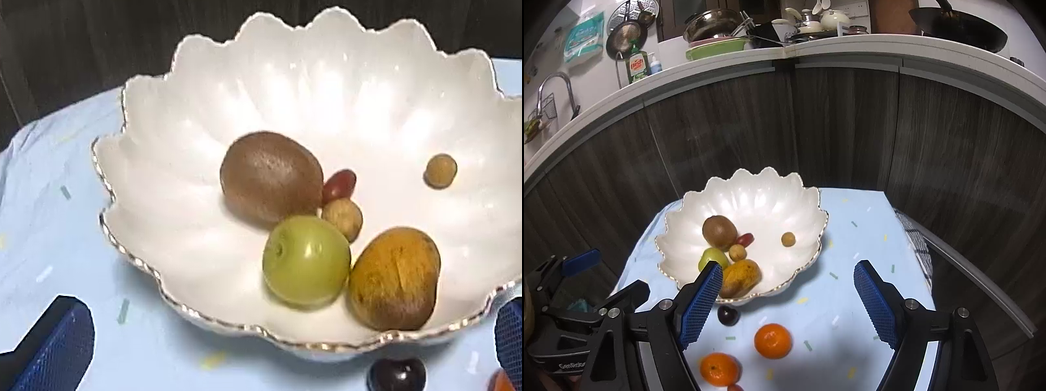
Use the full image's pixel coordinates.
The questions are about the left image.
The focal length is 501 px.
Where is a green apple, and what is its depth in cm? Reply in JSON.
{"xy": [307, 262], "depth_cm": 25.1}
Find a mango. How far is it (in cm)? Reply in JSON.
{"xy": [394, 278], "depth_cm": 23.8}
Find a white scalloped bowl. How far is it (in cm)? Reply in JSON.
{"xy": [220, 127], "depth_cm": 36.6}
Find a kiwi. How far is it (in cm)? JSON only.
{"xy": [270, 176], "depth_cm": 28.9}
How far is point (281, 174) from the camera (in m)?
0.290
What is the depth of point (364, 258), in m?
0.259
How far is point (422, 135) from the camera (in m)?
0.373
